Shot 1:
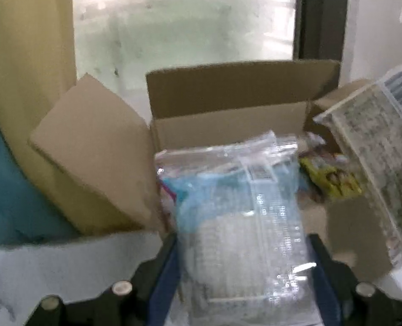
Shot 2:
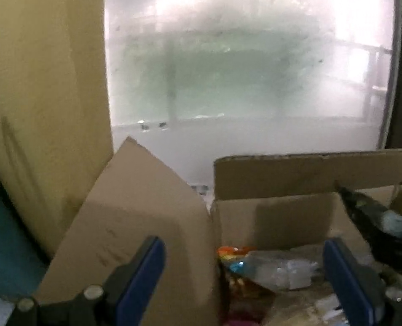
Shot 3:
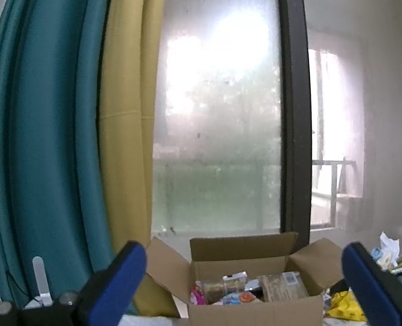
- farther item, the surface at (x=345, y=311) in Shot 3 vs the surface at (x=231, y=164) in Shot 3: surface at (x=231, y=164) in Shot 3
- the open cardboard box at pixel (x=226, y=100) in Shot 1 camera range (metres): 0.355
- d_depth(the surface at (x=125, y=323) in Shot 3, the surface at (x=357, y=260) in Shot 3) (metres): 0.432
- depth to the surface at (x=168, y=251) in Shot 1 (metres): 0.101
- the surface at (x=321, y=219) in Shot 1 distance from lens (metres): 0.191
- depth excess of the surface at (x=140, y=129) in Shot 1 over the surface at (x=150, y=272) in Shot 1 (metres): 0.236
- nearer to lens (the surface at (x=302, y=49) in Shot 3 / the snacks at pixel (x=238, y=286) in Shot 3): snacks at pixel (x=238, y=286) in Shot 3
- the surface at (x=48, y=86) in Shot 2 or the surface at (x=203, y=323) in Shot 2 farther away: surface at (x=203, y=323) in Shot 2
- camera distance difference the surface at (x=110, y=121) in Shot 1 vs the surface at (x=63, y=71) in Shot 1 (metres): 0.042
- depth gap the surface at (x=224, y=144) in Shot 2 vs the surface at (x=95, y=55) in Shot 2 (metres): 0.170
